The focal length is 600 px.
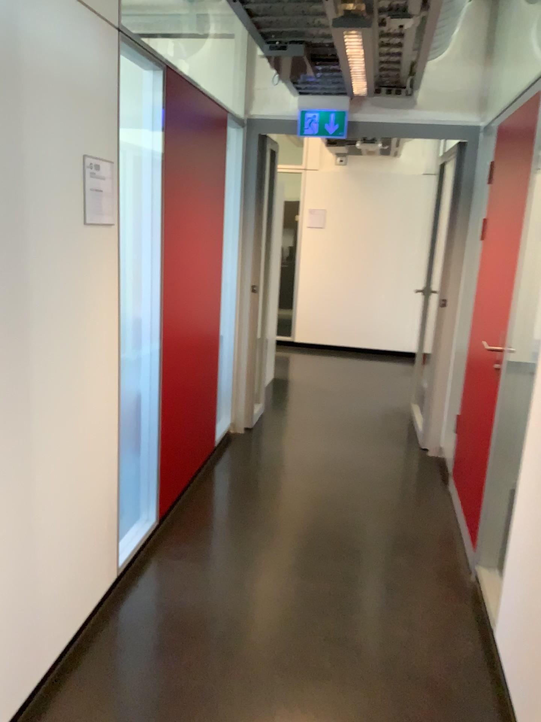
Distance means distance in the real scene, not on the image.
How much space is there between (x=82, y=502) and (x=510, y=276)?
196cm

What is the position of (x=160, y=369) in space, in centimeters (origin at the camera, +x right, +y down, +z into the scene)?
(-51, 8, 282)

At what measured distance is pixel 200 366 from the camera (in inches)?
137

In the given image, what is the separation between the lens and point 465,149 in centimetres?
388

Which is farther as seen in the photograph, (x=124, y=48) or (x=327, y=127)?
(x=327, y=127)

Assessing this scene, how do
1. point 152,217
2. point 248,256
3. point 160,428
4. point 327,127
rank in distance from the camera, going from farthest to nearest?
point 248,256
point 327,127
point 160,428
point 152,217

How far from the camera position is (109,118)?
2.06 metres

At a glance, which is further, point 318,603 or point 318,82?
point 318,82

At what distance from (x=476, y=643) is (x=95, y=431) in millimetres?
1630

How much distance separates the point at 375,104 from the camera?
388cm

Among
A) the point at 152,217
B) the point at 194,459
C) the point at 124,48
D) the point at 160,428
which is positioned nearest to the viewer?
the point at 124,48

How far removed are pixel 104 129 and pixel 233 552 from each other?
190 centimetres

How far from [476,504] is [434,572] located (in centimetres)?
41

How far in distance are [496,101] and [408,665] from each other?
3156 mm

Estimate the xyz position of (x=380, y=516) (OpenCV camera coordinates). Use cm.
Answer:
(60, 88, 327)

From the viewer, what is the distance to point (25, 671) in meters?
1.86

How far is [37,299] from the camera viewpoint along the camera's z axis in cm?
168

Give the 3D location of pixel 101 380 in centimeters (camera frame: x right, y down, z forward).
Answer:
(-60, 10, 217)

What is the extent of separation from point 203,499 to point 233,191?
77.1 inches

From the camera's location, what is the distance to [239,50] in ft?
12.8

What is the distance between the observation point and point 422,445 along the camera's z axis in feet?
13.9

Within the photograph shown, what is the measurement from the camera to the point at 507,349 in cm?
258

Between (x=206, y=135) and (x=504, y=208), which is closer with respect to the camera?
(x=504, y=208)
